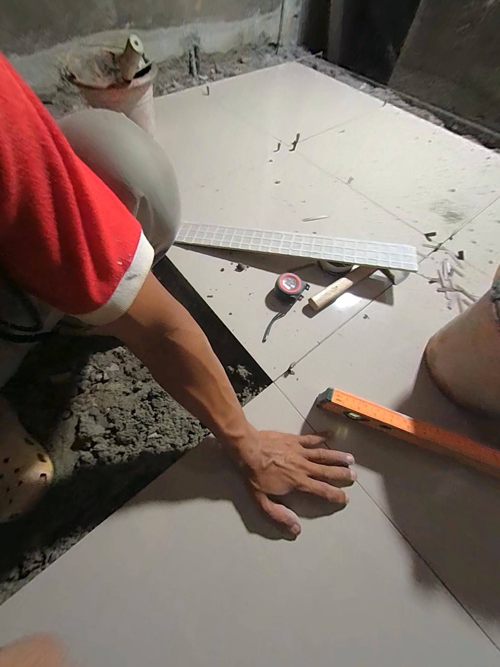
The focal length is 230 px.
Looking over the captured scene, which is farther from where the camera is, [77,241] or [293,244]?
[293,244]

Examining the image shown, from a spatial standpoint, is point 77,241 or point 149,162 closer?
point 77,241

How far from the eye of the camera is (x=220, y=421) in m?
0.306

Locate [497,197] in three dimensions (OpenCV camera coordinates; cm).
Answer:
(73.0, -40.1, 67.2)

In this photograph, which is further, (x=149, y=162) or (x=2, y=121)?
(x=149, y=162)

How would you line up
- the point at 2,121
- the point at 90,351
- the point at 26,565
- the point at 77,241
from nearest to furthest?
the point at 2,121 → the point at 77,241 → the point at 26,565 → the point at 90,351

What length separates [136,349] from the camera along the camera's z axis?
0.831ft

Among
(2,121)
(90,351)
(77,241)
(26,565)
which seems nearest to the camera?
(2,121)

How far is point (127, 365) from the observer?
49.1 centimetres

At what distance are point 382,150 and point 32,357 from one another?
148.5 cm

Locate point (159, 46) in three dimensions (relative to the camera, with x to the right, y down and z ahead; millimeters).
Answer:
(-417, -1322, 1048)

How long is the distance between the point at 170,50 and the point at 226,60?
0.258 meters

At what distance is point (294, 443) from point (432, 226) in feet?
2.247

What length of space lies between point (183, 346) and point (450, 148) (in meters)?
1.170

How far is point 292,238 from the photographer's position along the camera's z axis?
0.555 metres

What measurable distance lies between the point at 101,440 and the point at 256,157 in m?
1.130

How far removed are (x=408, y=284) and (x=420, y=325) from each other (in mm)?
105

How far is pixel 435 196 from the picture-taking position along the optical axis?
26.70 inches

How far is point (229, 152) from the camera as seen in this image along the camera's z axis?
1066 mm

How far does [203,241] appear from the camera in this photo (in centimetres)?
57.1

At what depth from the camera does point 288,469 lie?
1.103ft

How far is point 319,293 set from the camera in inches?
20.11

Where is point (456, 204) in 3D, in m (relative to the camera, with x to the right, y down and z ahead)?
(0.607, -0.378, 0.669)
